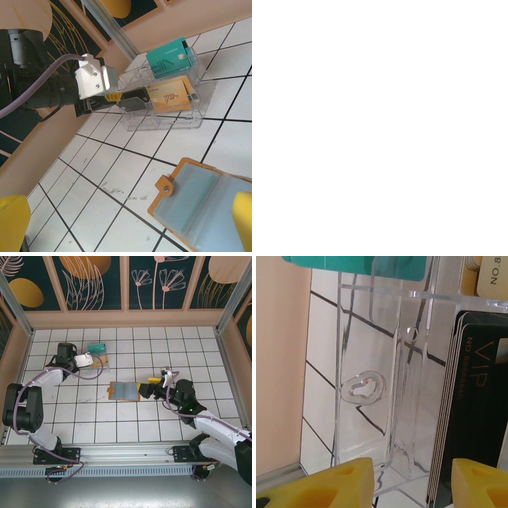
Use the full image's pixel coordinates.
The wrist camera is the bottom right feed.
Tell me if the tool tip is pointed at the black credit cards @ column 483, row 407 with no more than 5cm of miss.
yes
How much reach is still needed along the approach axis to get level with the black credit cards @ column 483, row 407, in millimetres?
27
